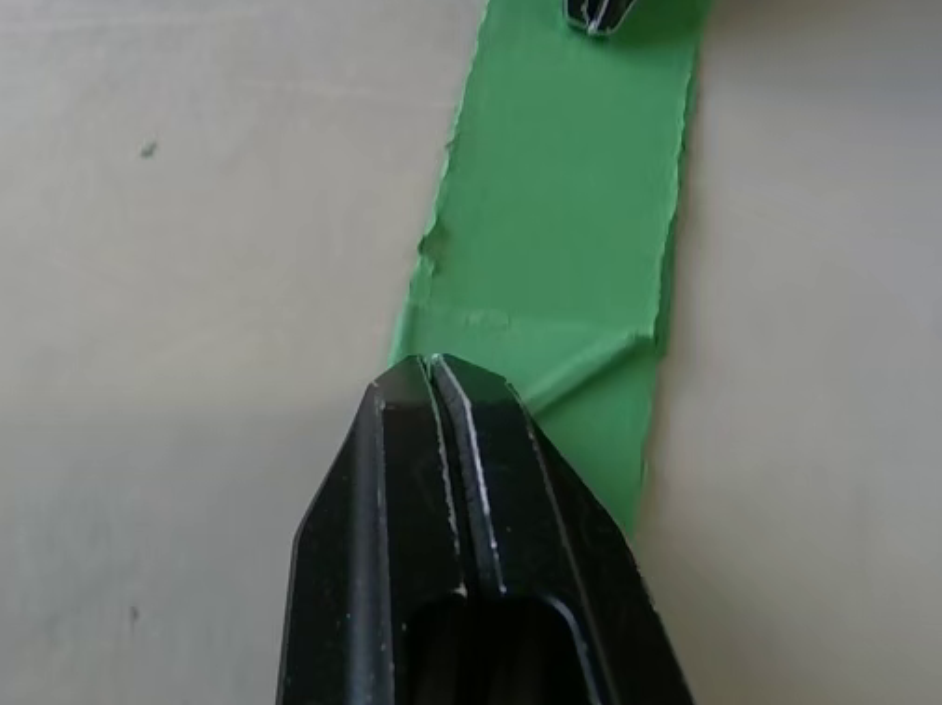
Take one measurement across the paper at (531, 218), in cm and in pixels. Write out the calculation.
Real span ~ 3.7 cm
Opposite edges: (436, 203), (673, 241)
Span in the image = sqrt((673 - 436)**2 + (241 - 203)**2) = 240 px
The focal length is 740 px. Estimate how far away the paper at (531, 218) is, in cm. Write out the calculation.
Depth = focal length * real span / span in the image = 740 * 3.7 / 240 = 11.4 cm
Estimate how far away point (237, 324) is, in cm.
11.4
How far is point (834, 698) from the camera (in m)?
0.086
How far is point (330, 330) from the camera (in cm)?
11.2
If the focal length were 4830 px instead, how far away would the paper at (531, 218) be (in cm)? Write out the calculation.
Depth = focal length * real span / span in the image = 4830 * 3.7 / 240 = 74.5 cm
